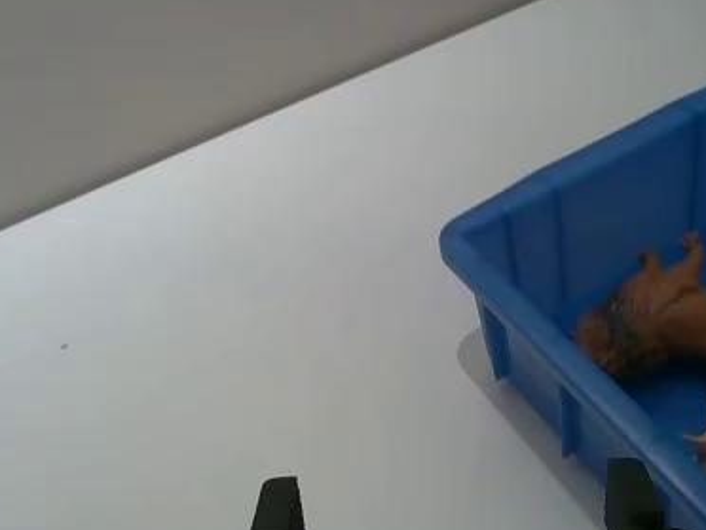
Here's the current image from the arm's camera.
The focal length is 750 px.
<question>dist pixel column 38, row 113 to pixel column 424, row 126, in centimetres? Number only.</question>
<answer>22.7</answer>
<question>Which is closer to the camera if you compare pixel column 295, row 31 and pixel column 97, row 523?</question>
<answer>pixel column 97, row 523</answer>
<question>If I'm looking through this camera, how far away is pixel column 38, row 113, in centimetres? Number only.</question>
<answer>44.9</answer>
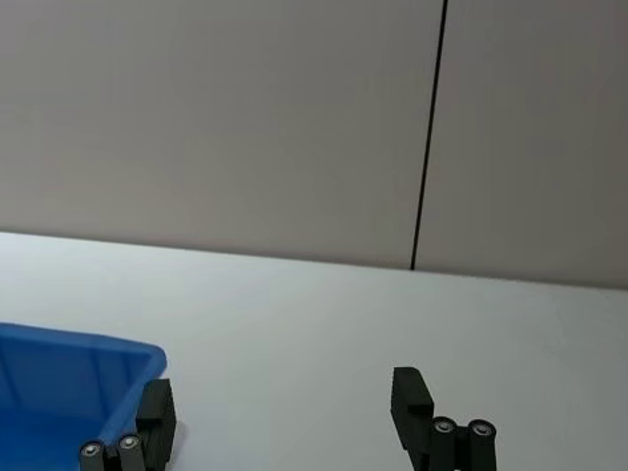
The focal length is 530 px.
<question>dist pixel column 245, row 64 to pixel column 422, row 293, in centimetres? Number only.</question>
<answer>28.6</answer>
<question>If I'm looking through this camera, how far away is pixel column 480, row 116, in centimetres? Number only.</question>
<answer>50.2</answer>
